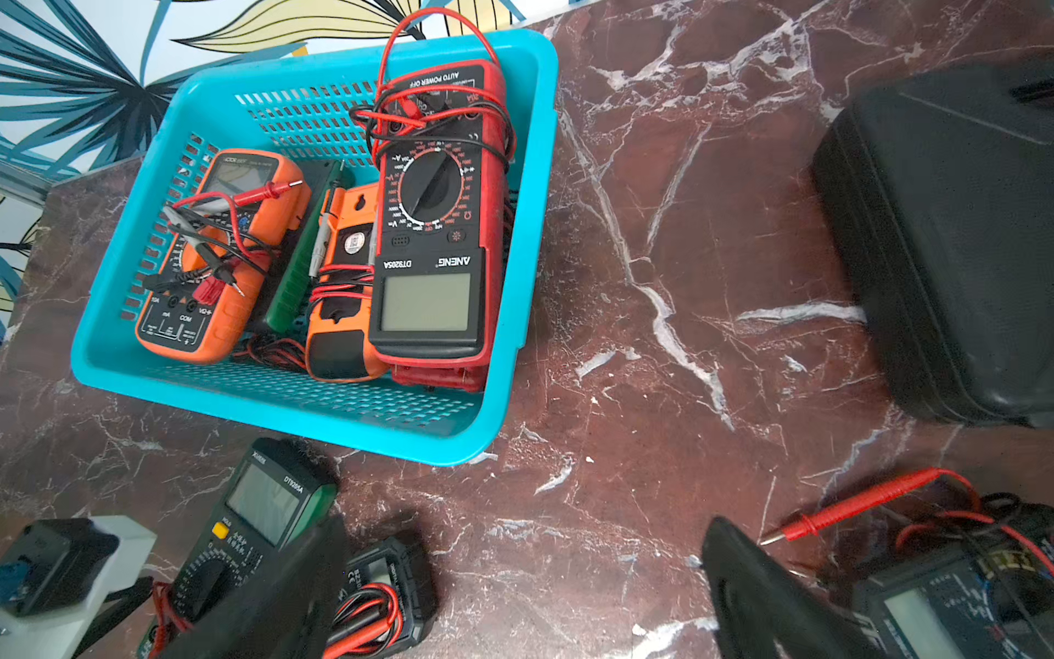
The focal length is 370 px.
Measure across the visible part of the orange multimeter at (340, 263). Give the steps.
True size ≈ 16.9 cm
Endpoints: (337, 187), (347, 382)
Size in pixels = √((347 − 337)² + (382 − 187)²) = 195 px
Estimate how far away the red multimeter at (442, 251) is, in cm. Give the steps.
True size ≈ 18.6 cm
Endpoints: (429, 69), (451, 367)
Size in pixels = √((451 − 429)² + (367 − 69)²) = 299 px
Distance = focal length × true size ÷ size in pixels = 370 × 18.6 ÷ 299 = 23.0 cm
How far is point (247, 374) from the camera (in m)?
0.308
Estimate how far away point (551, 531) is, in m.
0.267
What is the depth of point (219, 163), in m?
0.325
